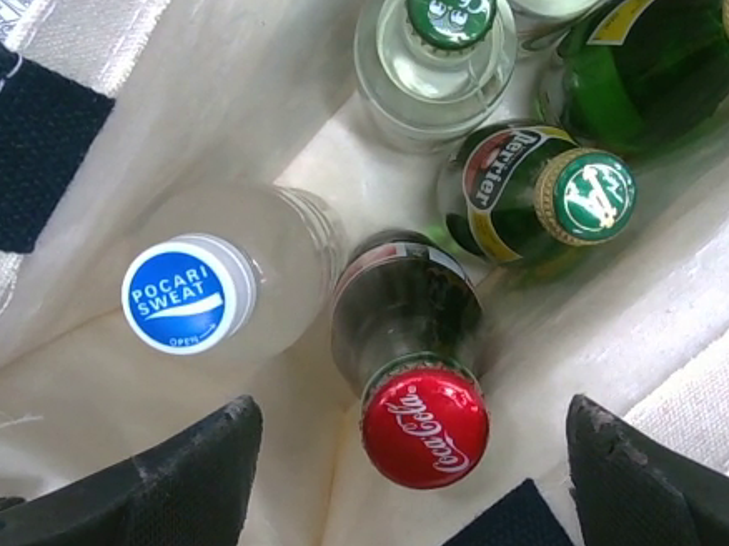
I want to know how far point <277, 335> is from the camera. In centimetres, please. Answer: 21.7cm.
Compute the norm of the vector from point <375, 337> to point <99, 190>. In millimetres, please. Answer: 80mm.
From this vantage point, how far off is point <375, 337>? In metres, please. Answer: 0.182m.
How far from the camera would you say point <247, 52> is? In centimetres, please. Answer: 20.5cm.
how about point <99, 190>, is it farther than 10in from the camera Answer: No.
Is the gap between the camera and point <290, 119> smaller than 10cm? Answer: No.
